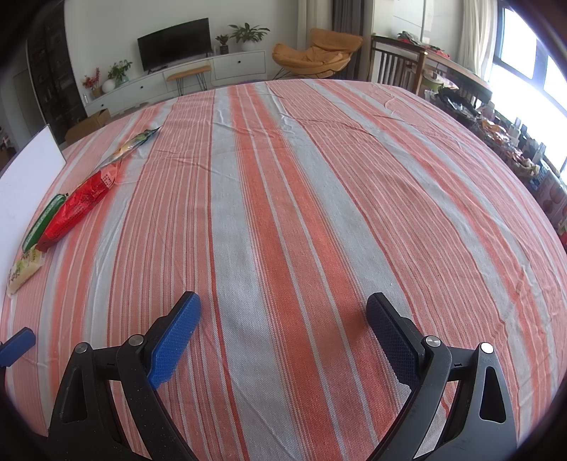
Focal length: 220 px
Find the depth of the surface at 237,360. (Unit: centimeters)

9.7 cm.

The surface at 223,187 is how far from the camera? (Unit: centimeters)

17.4 cm.

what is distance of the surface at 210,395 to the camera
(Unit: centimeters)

8.4 cm.

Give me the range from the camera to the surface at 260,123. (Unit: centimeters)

24.7 cm.

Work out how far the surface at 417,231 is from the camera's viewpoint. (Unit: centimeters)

14.2 cm.

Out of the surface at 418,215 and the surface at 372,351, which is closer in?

The surface at 372,351.

